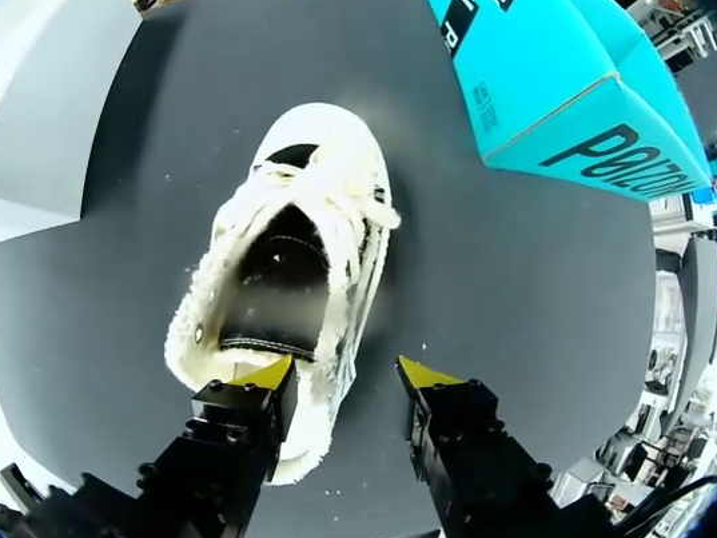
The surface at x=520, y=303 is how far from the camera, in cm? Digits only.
22.6
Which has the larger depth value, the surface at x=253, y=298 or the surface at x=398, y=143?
surface at x=398, y=143
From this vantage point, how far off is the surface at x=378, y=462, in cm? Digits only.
20.4
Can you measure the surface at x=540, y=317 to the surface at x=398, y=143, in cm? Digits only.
20.7
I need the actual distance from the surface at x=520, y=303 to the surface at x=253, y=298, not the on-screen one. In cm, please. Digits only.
22.2
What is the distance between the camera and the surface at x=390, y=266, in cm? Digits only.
20.9
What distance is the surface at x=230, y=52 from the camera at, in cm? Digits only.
19.5
